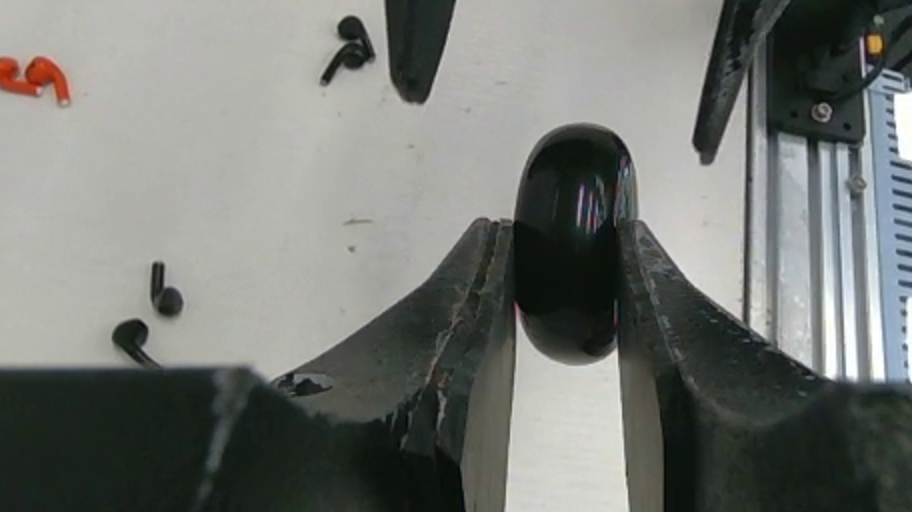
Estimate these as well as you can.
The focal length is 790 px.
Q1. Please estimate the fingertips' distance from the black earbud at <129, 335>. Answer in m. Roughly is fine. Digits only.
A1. 0.33

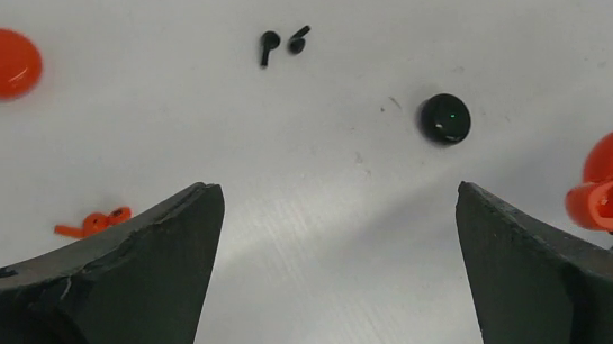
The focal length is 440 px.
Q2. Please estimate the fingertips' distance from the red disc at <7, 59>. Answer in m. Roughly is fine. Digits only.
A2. 0.27

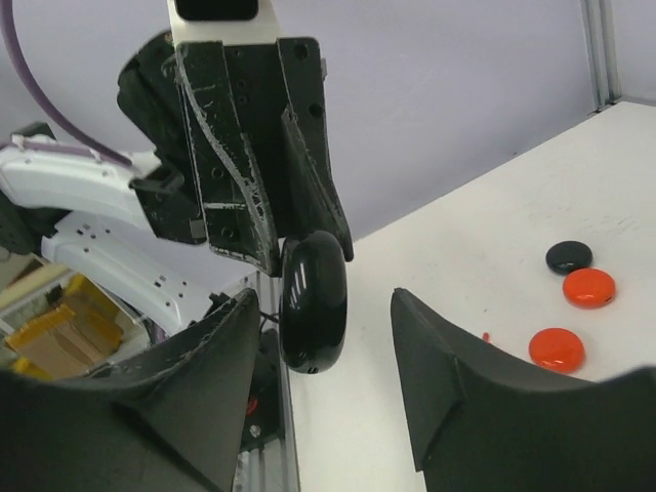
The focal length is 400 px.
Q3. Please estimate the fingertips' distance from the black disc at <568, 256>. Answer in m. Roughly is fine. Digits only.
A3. 0.43

